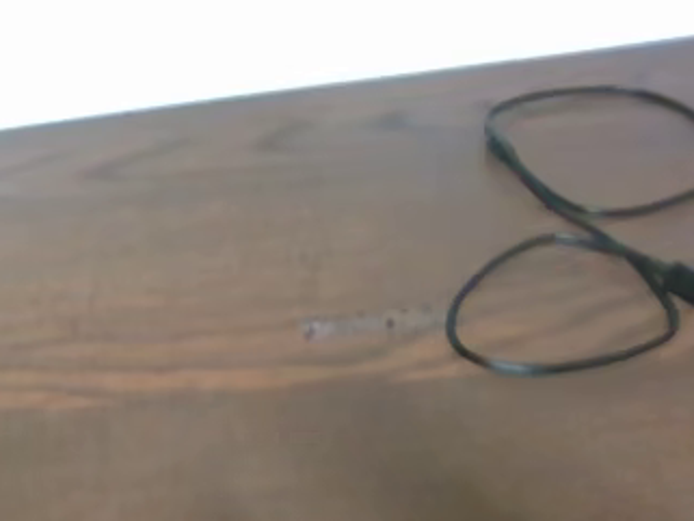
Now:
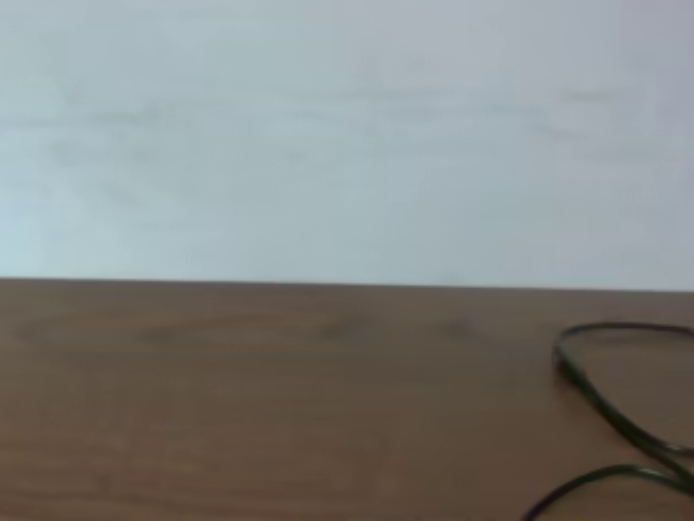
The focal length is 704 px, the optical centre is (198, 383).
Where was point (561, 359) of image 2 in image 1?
[490, 138]
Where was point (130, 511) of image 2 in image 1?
[102, 348]
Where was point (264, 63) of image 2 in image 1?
out of view
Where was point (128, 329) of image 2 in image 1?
[71, 173]
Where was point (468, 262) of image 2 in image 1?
[398, 48]
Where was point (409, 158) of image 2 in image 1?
out of view
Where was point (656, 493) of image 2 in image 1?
[573, 256]
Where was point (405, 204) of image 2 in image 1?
out of view
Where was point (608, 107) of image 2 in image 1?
out of view
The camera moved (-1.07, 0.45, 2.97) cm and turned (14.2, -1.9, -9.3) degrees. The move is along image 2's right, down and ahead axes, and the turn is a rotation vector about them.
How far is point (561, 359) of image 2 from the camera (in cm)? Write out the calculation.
In image 1: (490, 138)
Lens distortion: small
Corrected for the turn = (490, 138) rotated by (-14.2, 1.9, 9.3) degrees = (525, 368)
Disparity in x = 525 − 561 = -36 px
Pixels from centre = 525 − 198 = 327 px
Depth = (focal length × move right − pixels from centre × move ahead) ÷ disparity = (704 × (-1.07) − 327 × 2.97) ÷ (-36) = (-753.28 − 971.19) ÷ (-36) = -1724.47 ÷ (-36) = 47.9 cm
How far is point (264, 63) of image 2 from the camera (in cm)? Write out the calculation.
In image 1: out of view, so can't triangulate
Estimated depth ≈ 53.5 cm
